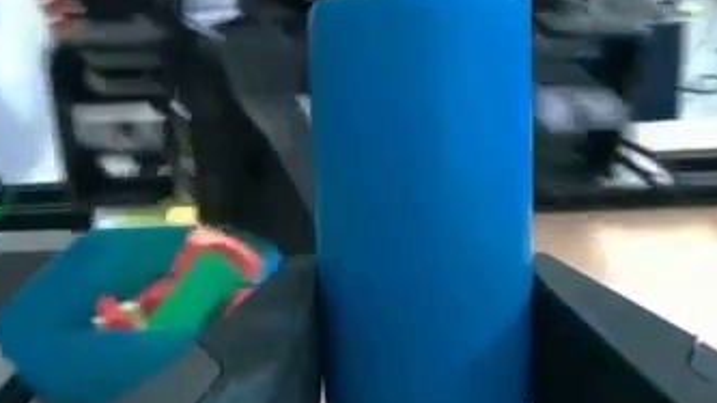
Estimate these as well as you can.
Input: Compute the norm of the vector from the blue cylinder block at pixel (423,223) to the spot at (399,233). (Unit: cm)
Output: approx. 0.3cm
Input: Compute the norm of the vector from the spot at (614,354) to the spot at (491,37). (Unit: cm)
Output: approx. 3.7cm
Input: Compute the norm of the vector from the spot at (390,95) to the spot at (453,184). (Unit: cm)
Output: approx. 1.3cm
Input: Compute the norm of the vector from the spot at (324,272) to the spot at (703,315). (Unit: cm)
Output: approx. 42.4cm
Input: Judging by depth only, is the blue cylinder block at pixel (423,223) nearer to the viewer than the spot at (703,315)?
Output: yes
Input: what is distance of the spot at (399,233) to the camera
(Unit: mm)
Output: approx. 83mm
